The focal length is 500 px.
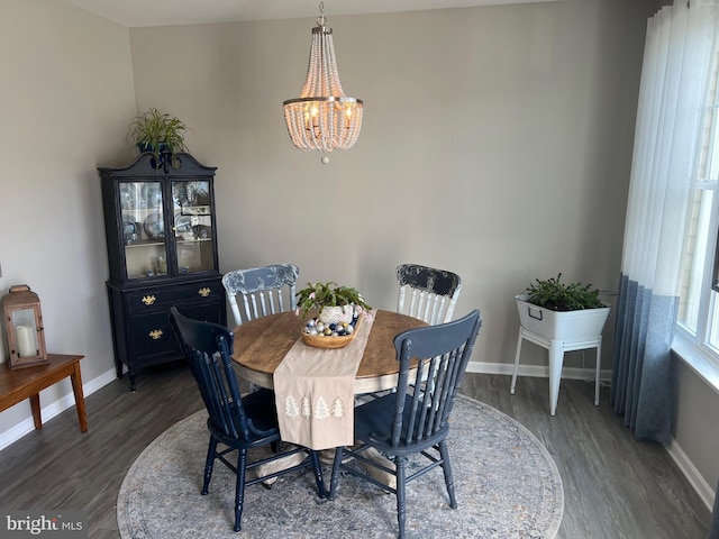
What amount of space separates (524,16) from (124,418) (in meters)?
3.79

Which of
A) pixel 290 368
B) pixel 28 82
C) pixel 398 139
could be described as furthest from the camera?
pixel 398 139

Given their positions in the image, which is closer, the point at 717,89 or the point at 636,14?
the point at 717,89

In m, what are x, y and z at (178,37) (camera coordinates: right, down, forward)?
(-1.42, -1.81, 3.88)

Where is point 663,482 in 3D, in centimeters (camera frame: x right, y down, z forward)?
(152, 107, 249)

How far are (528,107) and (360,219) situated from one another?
1459 millimetres

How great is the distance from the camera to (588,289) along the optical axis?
11.5 ft

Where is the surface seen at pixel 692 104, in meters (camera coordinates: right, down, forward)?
(1.67, -0.82, 2.49)

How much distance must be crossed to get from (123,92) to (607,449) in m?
4.18

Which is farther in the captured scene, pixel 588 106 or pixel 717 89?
pixel 588 106

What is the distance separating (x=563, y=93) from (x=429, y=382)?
250 centimetres

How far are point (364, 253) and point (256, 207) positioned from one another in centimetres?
95

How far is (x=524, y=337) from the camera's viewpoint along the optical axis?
11.3ft

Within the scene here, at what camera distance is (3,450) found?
2.82 m

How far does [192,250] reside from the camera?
3.87m

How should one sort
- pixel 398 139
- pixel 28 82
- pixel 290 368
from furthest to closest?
1. pixel 398 139
2. pixel 28 82
3. pixel 290 368

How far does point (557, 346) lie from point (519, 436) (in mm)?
632

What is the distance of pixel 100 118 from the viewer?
364 cm

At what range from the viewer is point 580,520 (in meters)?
2.24

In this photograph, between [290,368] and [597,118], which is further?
[597,118]

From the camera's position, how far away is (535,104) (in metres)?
3.50

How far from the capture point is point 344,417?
81.8 inches

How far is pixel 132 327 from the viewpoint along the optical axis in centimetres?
357
